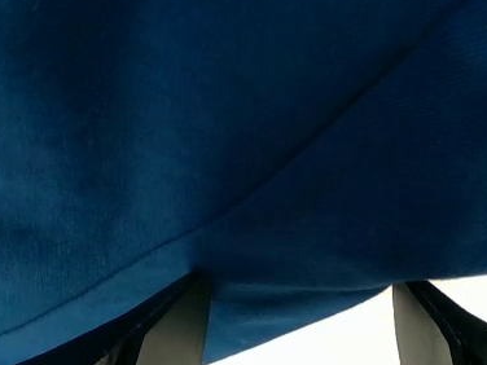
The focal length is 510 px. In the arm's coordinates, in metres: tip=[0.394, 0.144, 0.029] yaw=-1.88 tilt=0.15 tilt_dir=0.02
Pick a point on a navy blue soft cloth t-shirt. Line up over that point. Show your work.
Navy blue soft cloth t-shirt: at (314, 102)
Going straight down, the gripper lands at: (300, 279)
Offset right in the picture ≈ 0.005 m
Offset up in the picture ≈ 0.059 m
Picture right, in the arm's axes = (cos(yaw), sin(yaw)) = (cos(-1.88), sin(-1.88)) = (-0.304, -0.953)
Picture up, in the arm's axes = (-sin(yaw), cos(yaw)) = (0.953, -0.304)
Move = offset right · picture right + offset up · picture up = 0.005 · (-0.304, -0.953) + 0.059 · (0.953, -0.304) = (0.055, -0.023) m
Goal = tip + move = (0.394, 0.144) + (0.055, -0.023) = (0.449, 0.121) m
Distance to move = √(0.055² + (-0.023)²) = 0.060 m
Lined up before the move (within 0.02 m)? 0.060 ≥ 0.02, so no
